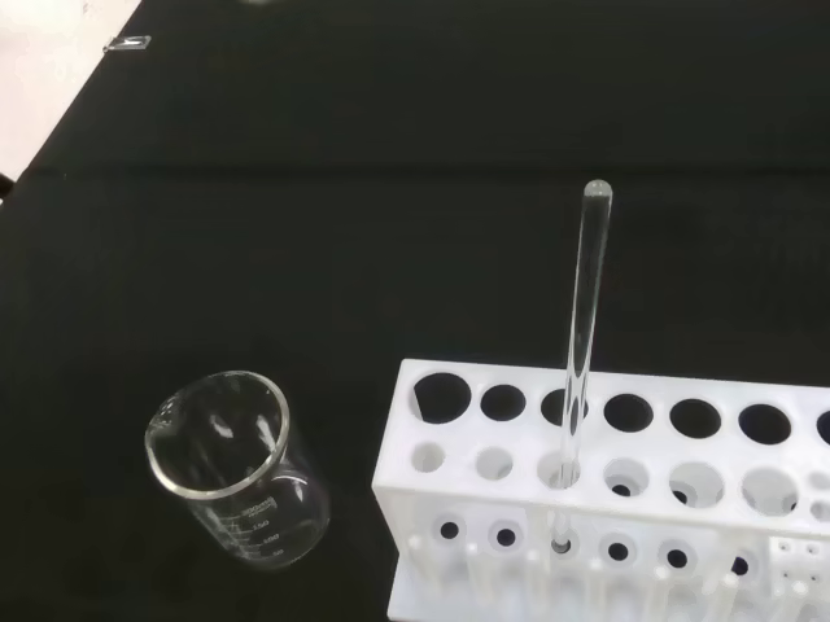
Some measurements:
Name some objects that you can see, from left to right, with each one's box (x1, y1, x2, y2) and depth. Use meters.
1. glass beaker: [145, 371, 329, 569]; 0.419 m
2. white test tube rack: [372, 360, 830, 622]; 0.360 m
3. glass stirring rod: [554, 180, 612, 552]; 0.225 m

